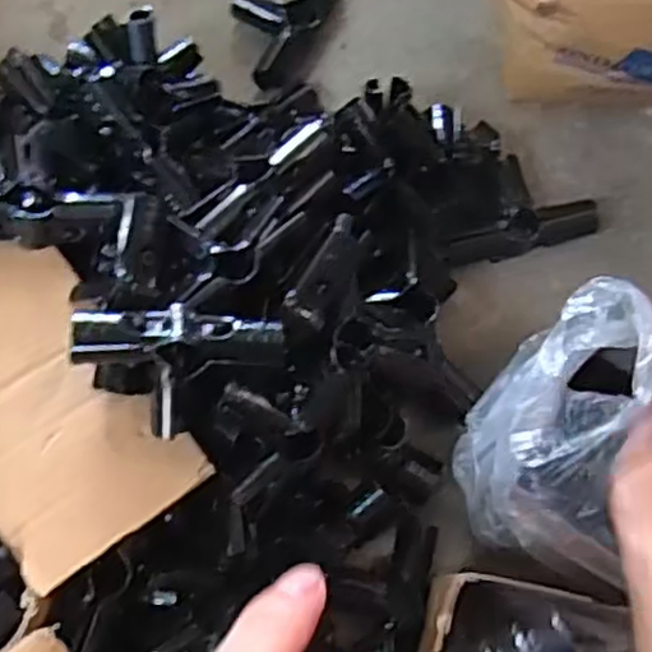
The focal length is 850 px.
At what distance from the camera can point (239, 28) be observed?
815mm

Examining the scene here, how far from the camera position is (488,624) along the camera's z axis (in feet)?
2.034

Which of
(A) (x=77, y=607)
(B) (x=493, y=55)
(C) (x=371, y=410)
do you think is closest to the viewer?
(A) (x=77, y=607)

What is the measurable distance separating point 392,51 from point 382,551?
0.460 metres

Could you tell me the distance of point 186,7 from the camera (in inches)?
32.10

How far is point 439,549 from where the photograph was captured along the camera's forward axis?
667mm

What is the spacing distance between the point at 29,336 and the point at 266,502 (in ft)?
0.650

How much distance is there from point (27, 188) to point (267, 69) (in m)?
0.282

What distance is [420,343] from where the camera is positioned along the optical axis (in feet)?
2.085

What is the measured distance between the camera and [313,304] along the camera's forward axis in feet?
1.846

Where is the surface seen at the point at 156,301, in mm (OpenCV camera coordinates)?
(-112, -16, 552)

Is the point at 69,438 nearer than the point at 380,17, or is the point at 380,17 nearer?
the point at 69,438

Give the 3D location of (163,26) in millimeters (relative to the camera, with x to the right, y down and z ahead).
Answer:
(-154, -281, 802)

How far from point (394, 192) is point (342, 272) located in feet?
0.556

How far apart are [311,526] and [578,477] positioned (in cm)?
18.4

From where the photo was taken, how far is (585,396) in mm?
580

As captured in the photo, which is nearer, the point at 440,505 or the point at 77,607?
the point at 77,607

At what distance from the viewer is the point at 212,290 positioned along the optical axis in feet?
1.808

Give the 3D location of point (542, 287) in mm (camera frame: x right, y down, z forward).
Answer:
(184, -32, 739)

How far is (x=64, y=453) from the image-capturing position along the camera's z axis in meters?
0.536

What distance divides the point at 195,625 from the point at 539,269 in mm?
408

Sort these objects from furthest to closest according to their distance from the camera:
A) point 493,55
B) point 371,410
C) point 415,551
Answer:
1. point 493,55
2. point 415,551
3. point 371,410
